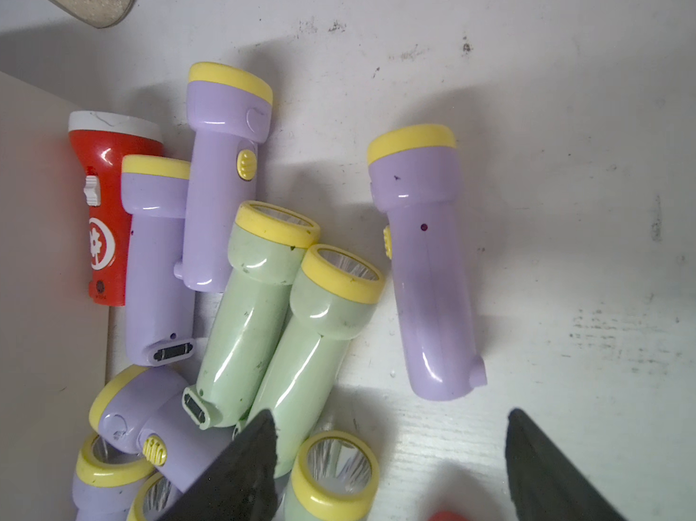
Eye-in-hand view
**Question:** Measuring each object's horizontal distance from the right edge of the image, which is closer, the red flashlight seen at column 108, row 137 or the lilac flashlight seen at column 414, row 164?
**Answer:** the lilac flashlight

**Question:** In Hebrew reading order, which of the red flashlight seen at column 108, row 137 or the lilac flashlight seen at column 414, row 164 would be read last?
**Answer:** the red flashlight

